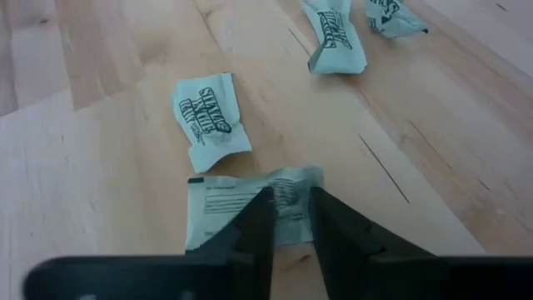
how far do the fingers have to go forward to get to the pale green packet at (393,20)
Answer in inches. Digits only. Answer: 1.9
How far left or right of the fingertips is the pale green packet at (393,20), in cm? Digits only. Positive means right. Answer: 5.1
